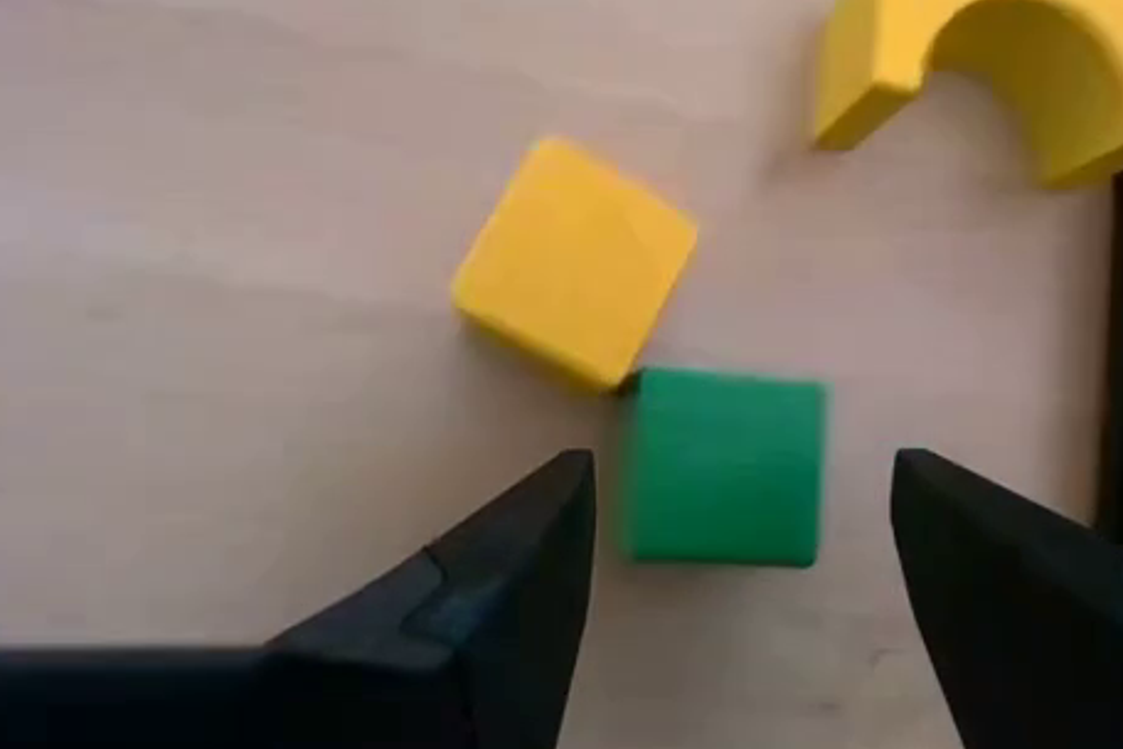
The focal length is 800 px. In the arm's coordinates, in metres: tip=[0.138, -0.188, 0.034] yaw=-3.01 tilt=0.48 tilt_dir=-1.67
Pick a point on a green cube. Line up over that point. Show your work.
Green cube: pixel (727, 469)
Going straight down, the gripper lands at: (727, 487)
Offset right in the picture ≈ -0.001 m
Offset up in the picture ≈ 0.002 m
Picture right, in the arm's axes = (cos(yaw), sin(yaw)) = (cos(-3.01), sin(-3.01)) = (-0.991, -0.131)
Picture up, in the arm's axes = (-sin(yaw), cos(yaw)) = (0.131, -0.991)
Move = offset right × picture right + offset up × picture up = -0.001 × (-0.991, -0.131) + 0.002 × (0.131, -0.991) = (0.001, -0.002) m
New position = tip + move = (0.138, -0.188) + (0.001, -0.002) = (0.139, -0.190) m
Distance to move = √(0.001² + (-0.002)²) = 0.002 m
Lined up already (within 0.02 m)? 0.002 < 0.02, so yes
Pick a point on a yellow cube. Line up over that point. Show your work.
Yellow cube: pixel (575, 257)
Going straight down, the gripper lands at: (727, 487)
Offset right in the picture ≈ -0.025 m
Offset up in the picture ≈ 0.037 m
Picture right, in the arm's axes = (cos(yaw), sin(yaw)) = (cos(-3.01), sin(-3.01)) = (-0.991, -0.131)
Picture up, in the arm's axes = (-sin(yaw), cos(yaw)) = (0.131, -0.991)
Move = offset right × picture right + offset up × picture up = -0.025 × (-0.991, -0.131) + 0.037 × (0.131, -0.991) = (0.030, -0.033) m
New position = tip + move = (0.138, -0.188) + (0.030, -0.033) = (0.168, -0.221) m
Distance to move = √(0.030² + (-0.033)²) = 0.045 m
Lined up already (within 0.02 m)? 0.045 ≥ 0.02, so no
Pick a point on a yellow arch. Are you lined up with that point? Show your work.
Yellow arch: pixel (1003, 50)
Going straight down, the gripper lands at: (727, 487)
Offset right in the picture ≈ 0.061 m
Offset up in the picture ≈ 0.088 m
Picture right, in the arm's axes = (cos(yaw), sin(yaw)) = (cos(-3.01), sin(-3.01)) = (-0.991, -0.131)
Picture up, in the arm's axes = (-sin(yaw), cos(yaw)) = (0.131, -0.991)
Move = offset right × picture right + offset up × picture up = 0.061 × (-0.991, -0.131) + 0.088 × (0.131, -0.991) = (-0.049, -0.095) m
New position = tip + move = (0.138, -0.188) + (-0.049, -0.095) = (0.089, -0.283) m
Distance to move = √((-0.049)² + (-0.095)²) = 0.107 m
Lined up (within 0.02 m)? 0.107 ≥ 0.02, so no
